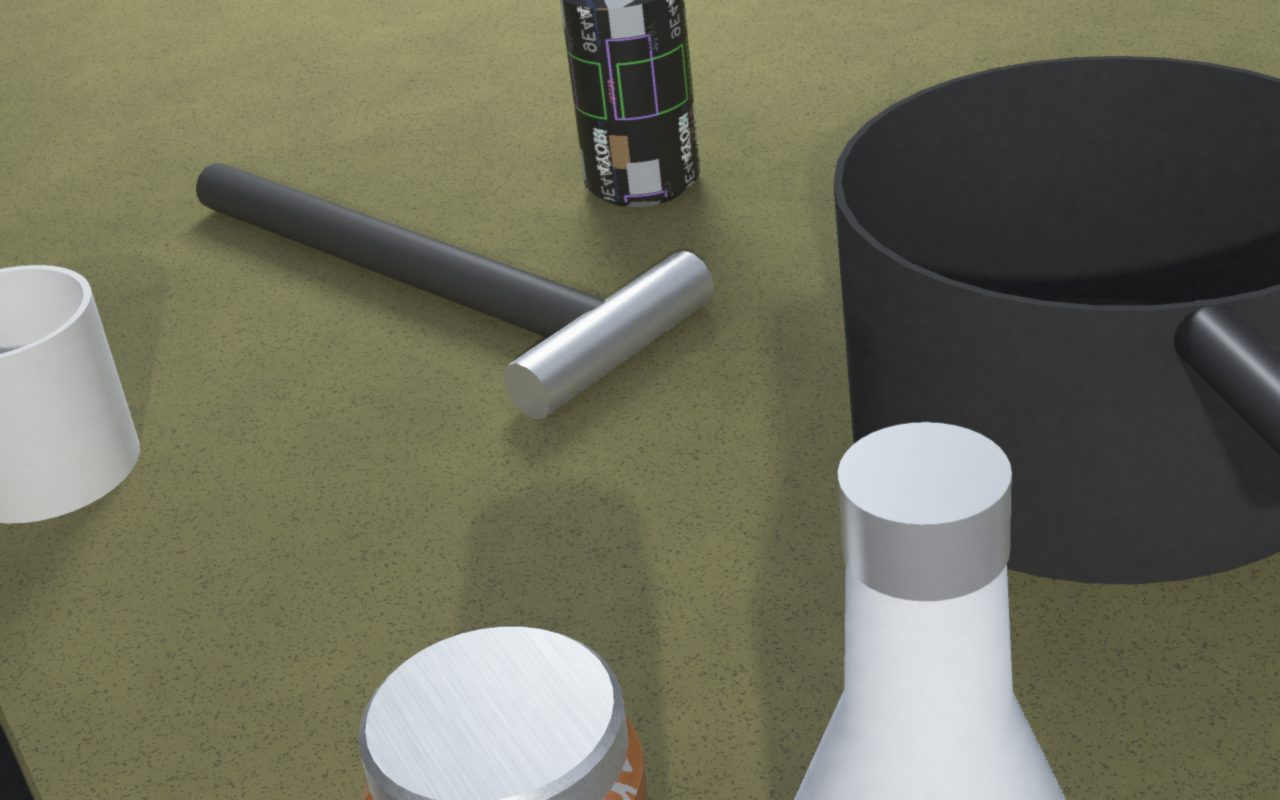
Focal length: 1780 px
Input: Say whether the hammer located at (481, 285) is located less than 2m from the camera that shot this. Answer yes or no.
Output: yes
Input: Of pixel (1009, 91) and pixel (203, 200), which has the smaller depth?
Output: pixel (1009, 91)
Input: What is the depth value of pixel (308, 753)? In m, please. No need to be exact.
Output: 0.60m
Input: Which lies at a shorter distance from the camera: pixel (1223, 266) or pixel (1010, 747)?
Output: pixel (1010, 747)
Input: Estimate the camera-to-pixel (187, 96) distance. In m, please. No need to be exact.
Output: 1.09m
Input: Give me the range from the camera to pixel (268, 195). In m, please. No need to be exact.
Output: 0.91m
